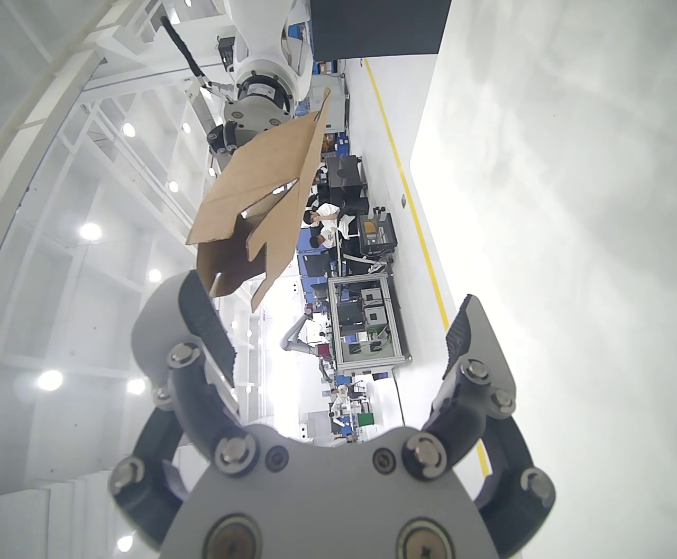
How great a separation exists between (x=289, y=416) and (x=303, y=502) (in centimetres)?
785.1

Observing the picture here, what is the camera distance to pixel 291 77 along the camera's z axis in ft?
0.974

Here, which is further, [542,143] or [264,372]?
[264,372]

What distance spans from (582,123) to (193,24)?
7.452 m

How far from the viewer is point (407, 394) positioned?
3.283 meters

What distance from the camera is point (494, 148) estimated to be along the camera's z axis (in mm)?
361

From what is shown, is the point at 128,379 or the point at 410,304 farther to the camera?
the point at 128,379

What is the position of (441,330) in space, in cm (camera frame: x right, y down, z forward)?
(93.6, 40.1, 210.8)

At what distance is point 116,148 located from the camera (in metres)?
5.080

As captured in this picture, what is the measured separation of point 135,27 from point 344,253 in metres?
6.715

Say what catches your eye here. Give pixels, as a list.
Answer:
- carton (258, 202)

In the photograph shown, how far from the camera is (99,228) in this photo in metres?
4.716

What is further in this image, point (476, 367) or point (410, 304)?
point (410, 304)

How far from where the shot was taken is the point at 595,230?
0.760ft

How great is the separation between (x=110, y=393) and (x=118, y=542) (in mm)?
2717

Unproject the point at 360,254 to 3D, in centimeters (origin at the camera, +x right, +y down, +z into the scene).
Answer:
(41.6, -39.0, 349.4)

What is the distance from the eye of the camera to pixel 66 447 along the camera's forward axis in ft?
12.680

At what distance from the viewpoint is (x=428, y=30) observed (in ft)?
2.746
